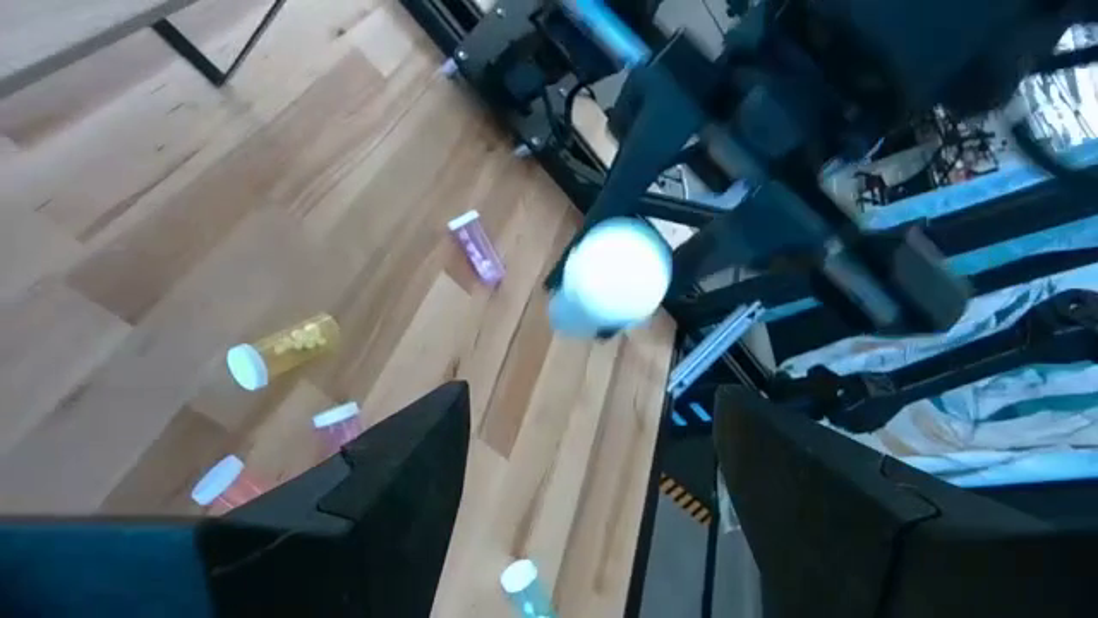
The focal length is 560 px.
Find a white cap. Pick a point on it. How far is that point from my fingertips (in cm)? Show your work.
Where the fingertips would meet: pixel (604, 411), depth ≈ 11.0 cm
White cap: pixel (246, 361), depth ≈ 31.2 cm
Ahead = object depth − fingertip depth = 31.2 − 11.0 = 20.2 cm
Right of the fingertips ≈ -18.3 cm
Down from the fingertips ≈ 0.8 cm
Total distance = √(ahead² + right² + down²) = √(20.2² + (-18.3)² + 0.8²) = 27.3 cm
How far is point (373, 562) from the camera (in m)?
0.06
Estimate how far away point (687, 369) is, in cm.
67.2
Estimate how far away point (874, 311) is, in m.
0.22
